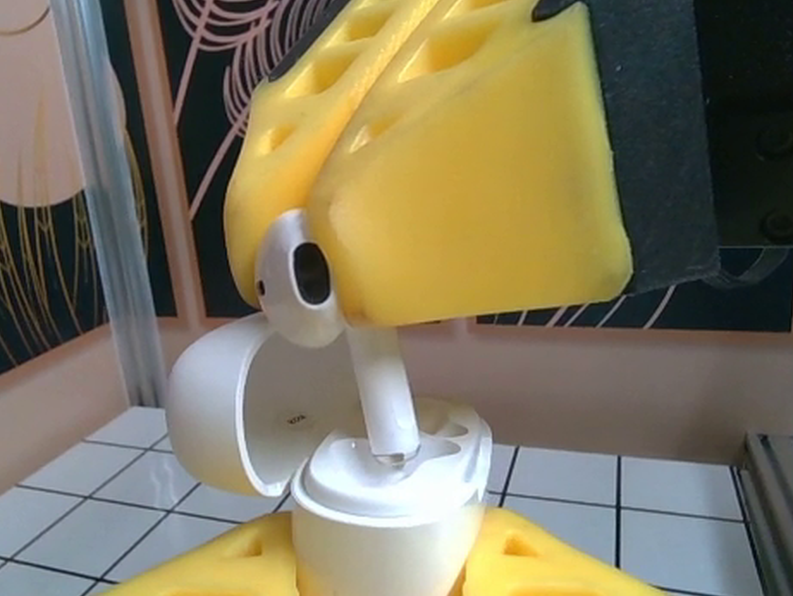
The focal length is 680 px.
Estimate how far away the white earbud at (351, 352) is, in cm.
7.8
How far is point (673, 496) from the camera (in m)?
0.60
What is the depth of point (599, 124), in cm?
7.3
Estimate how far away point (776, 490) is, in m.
0.60
